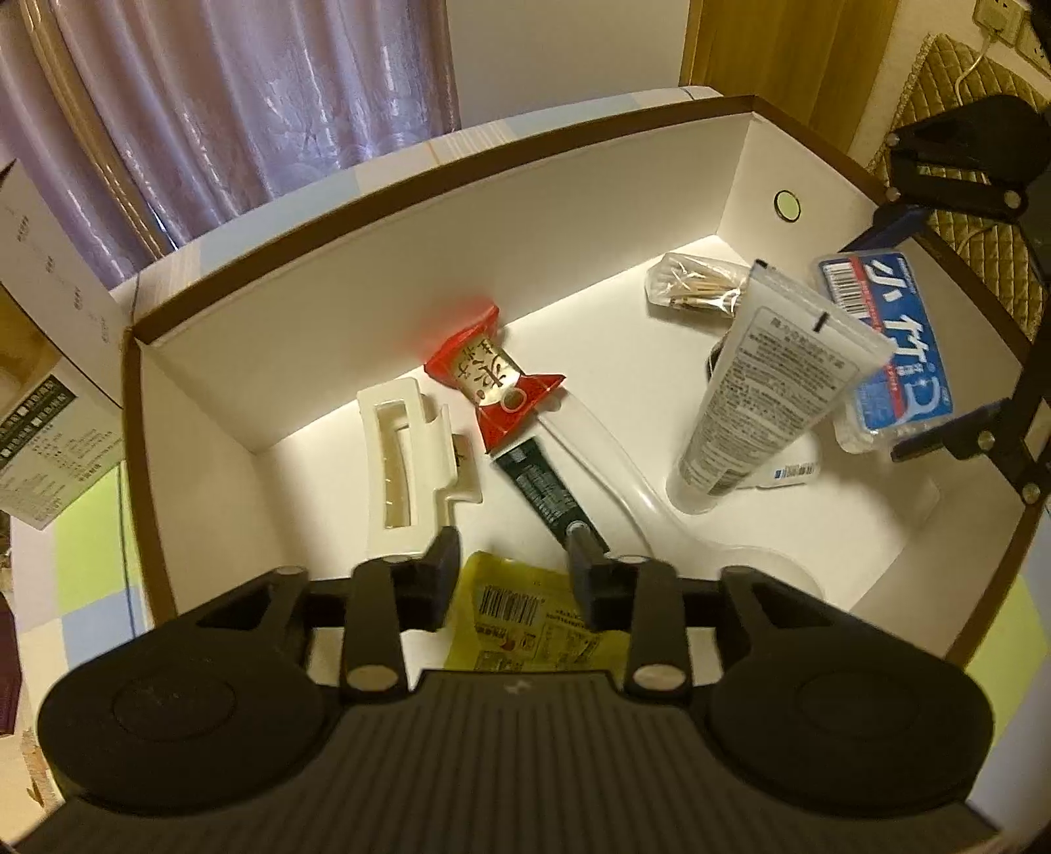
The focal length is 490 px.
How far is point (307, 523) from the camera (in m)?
0.227
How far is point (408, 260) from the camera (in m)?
0.201
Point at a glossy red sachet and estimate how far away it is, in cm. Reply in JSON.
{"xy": [498, 381], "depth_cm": 22.9}
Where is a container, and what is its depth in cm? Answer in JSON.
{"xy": [498, 217], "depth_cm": 20.6}
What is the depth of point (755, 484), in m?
0.220
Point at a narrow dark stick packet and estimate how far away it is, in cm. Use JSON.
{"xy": [544, 493], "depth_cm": 22.3}
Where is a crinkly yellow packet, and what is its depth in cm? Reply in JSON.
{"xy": [532, 618], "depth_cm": 19.3}
